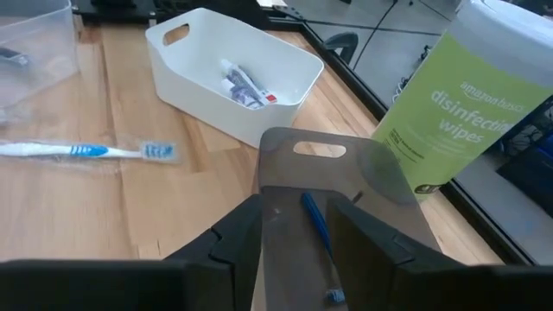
If the end effector travels 12 centimeters straight along where it's pointed, does it stop short of the blue razor at (316, 218)? (Y/N)
Y

What up/down adjustment of the end effector, in its own frame, centers it on the blue razor at (316, 218)? (in cm) No need to be exact.
11 down

Can you see if the blue razor at (316, 218) is left of the fingertips? (Y/N)
N

